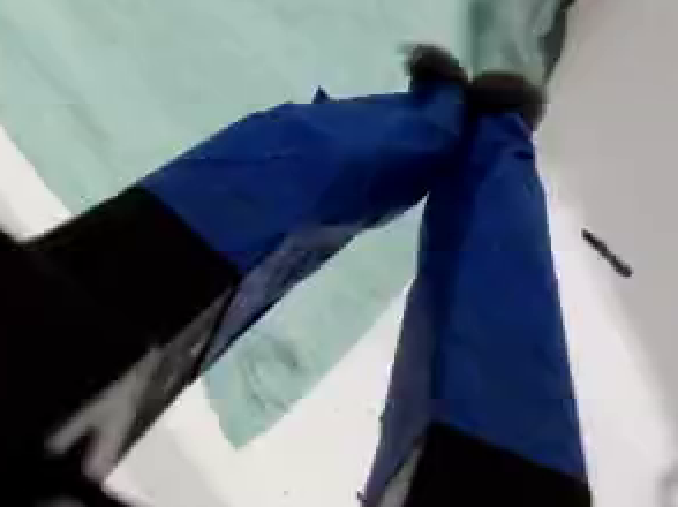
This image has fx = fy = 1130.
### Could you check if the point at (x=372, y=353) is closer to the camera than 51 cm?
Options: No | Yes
Yes

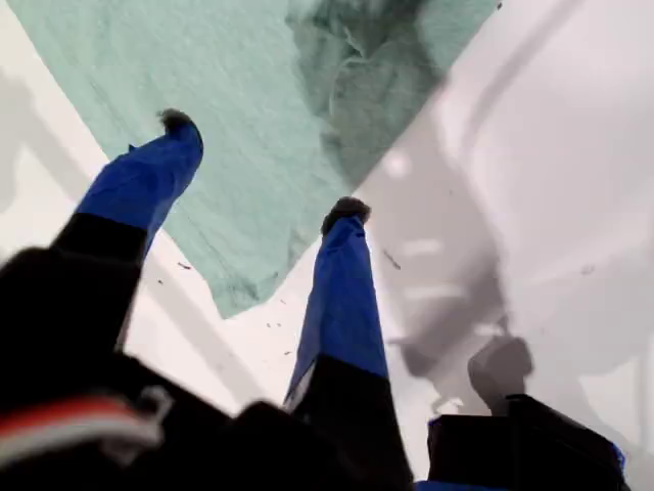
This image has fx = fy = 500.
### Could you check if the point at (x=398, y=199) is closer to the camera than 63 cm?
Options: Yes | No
Yes

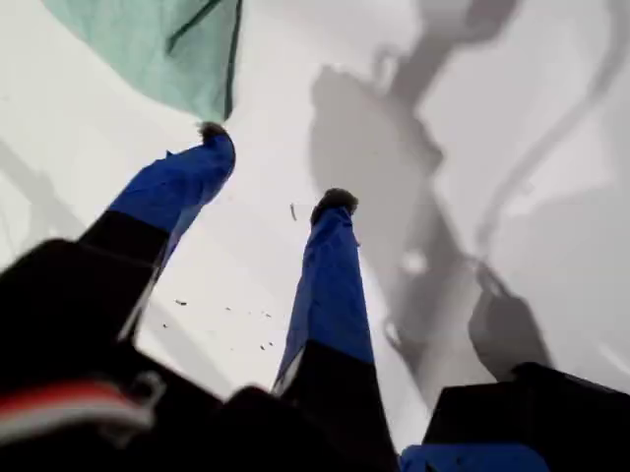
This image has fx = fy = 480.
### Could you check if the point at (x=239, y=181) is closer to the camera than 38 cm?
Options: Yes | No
Yes

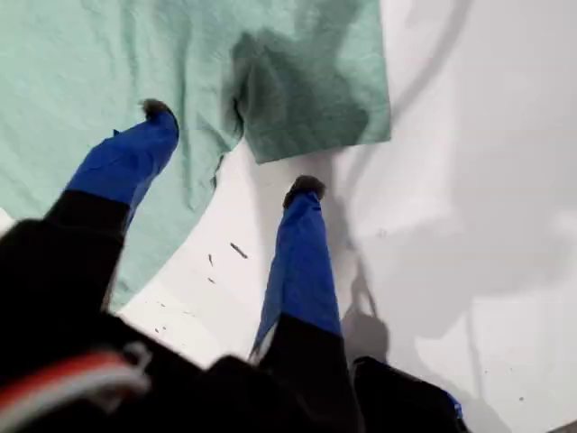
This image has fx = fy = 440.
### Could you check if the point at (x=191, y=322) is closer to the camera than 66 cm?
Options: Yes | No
Yes

